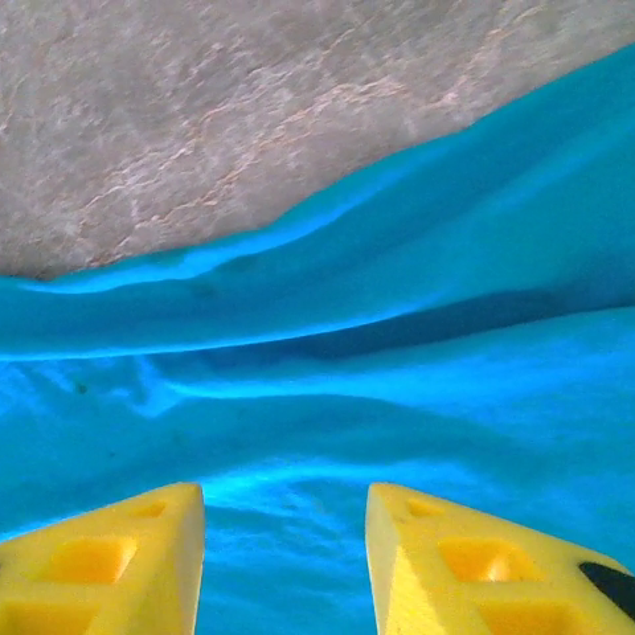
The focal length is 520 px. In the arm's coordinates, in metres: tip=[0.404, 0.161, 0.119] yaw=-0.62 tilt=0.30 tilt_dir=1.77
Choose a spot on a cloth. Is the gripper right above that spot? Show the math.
Cloth: at (466, 324)
Where the gripper would land: (344, 352)
Gap right in the image ≈ 0.038 m
Gap up in the image ≈ 0.011 m
Image right, in the arm's axes = (cos(yaw), sin(yaw)) = (cos(-0.62), sin(-0.62)) = (0.814, -0.581)
Image up, in the arm's axes = (-sin(yaw), cos(yaw)) = (0.581, 0.814)
Move = gap right × image right + gap up × image up = 0.038 × (0.814, -0.581) + 0.011 × (0.581, 0.814) = (0.037, -0.013) m
Goal = tip + move = (0.404, 0.161) + (0.037, -0.013) = (0.441, 0.148) m
Length of the move = √(0.037² + (-0.013)²) = 0.039 m
Lined up (within 0.02 m)? 0.039 ≥ 0.02, so no
